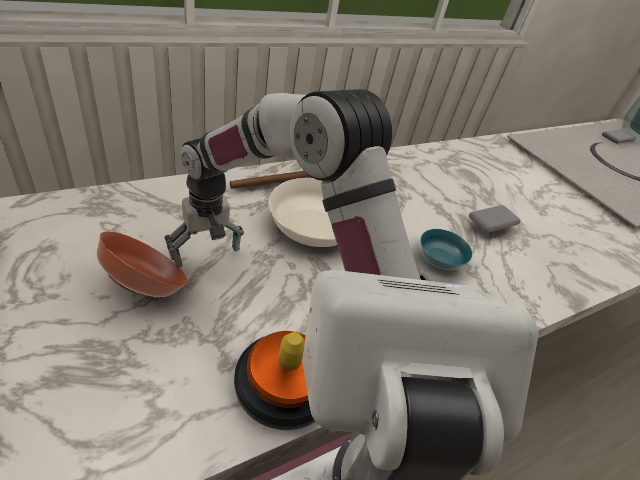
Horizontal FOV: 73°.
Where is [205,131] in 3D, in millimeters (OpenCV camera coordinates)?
(-600, -568, 2264)

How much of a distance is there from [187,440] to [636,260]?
1.266 meters

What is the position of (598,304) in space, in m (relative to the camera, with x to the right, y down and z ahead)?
(0.692, 0.160, 1.074)

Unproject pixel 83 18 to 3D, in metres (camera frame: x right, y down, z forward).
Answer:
(-1.022, -0.957, 1.868)

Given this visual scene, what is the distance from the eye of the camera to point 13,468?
0.602 meters

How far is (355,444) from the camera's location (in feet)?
2.052

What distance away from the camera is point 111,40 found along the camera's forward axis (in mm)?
1820

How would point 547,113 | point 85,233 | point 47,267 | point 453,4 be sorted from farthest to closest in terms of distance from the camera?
point 547,113 > point 453,4 > point 85,233 > point 47,267

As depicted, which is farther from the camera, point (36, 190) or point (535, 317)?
point (36, 190)

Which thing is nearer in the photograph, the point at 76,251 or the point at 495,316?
the point at 495,316

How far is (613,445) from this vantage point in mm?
1850

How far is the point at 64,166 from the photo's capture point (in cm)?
206.0

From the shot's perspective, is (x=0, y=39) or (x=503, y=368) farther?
(x=0, y=39)

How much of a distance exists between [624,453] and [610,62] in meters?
3.480

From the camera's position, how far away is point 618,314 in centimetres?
246.9

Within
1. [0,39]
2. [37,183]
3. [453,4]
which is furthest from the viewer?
[453,4]

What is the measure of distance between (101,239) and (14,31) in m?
1.486

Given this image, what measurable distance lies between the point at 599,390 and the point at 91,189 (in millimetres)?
2290

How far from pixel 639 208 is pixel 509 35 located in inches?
79.42

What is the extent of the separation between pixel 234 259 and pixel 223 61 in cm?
144.1

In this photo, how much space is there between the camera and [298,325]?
2.835ft

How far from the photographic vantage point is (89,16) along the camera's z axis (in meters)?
1.897

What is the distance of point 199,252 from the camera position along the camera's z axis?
0.965 metres
